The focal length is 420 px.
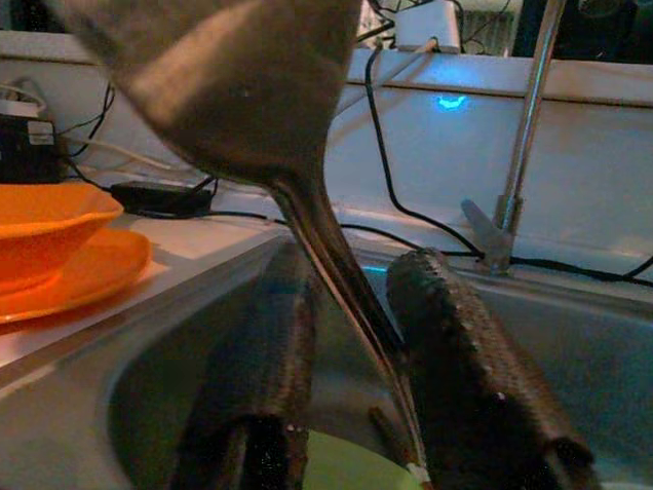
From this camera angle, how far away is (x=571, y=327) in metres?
0.41

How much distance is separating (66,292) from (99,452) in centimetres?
17.0

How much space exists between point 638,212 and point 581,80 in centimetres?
16.0

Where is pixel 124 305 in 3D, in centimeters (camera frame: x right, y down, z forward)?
(-14.7, 4.4, 29.9)

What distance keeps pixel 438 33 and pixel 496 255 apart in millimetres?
244

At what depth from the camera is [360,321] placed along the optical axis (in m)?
0.08

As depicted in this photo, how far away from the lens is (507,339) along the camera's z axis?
6.6 centimetres

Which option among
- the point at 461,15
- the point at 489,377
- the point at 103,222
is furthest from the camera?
the point at 461,15

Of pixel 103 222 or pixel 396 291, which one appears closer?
pixel 396 291

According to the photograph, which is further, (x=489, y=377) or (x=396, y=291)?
(x=396, y=291)

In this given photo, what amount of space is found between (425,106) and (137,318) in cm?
38.3

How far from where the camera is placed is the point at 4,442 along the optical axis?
0.17m

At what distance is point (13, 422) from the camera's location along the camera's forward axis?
0.18m

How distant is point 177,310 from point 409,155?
32.7cm

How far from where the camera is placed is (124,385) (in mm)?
231

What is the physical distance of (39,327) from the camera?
255 mm

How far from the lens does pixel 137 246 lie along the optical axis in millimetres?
382

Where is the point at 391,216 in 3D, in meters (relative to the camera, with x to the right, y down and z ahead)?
(0.084, -0.037, 0.530)

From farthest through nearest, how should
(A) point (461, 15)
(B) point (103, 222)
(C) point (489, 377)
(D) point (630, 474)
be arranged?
1. (A) point (461, 15)
2. (D) point (630, 474)
3. (B) point (103, 222)
4. (C) point (489, 377)

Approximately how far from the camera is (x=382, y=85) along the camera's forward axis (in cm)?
49.2

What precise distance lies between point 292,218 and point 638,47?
1.920 ft

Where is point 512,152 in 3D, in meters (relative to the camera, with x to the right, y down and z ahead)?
(0.210, -0.104, 0.460)

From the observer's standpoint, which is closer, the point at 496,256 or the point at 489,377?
the point at 489,377
